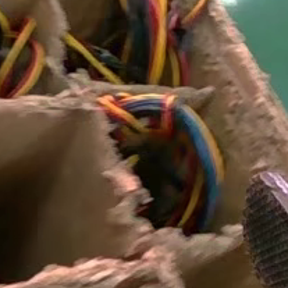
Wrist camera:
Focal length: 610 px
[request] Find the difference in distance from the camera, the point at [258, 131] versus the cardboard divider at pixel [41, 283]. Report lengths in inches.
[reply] About 4.4 in.
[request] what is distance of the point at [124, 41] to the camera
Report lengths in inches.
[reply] About 14.4 in.
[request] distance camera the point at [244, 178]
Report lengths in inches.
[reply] About 14.4 in.
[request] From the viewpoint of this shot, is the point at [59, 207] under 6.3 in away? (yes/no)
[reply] No.
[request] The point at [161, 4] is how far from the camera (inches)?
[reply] About 14.1 in.
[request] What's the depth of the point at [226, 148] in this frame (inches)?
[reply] About 14.6 in.
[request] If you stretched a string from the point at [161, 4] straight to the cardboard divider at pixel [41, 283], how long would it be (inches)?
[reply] About 7.2 in.
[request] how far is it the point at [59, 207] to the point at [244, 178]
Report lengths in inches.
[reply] About 4.2 in.
